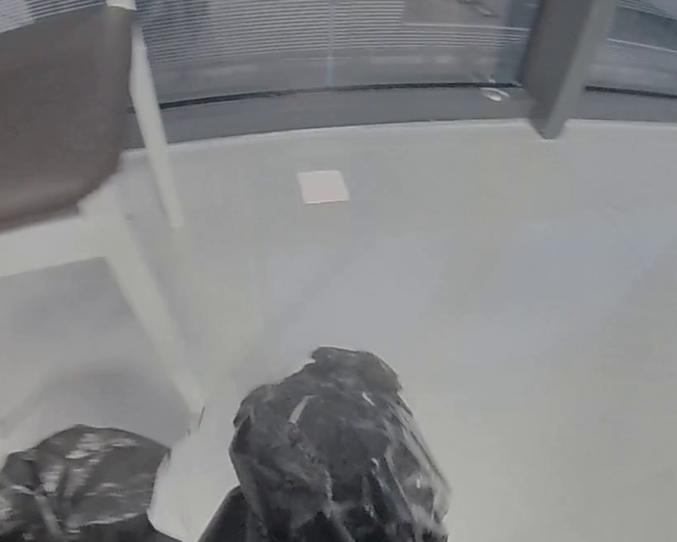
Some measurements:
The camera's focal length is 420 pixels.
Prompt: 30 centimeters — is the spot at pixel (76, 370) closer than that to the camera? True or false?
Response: false

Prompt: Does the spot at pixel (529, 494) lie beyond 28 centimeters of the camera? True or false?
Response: true

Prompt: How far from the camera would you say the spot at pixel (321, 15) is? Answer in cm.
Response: approximately 87.4 centimeters

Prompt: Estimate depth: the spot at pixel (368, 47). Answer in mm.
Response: approximately 960 millimeters

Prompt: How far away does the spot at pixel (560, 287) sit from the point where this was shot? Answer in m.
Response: approximately 0.772 meters

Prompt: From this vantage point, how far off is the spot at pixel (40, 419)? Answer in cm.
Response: approximately 52.5 centimeters

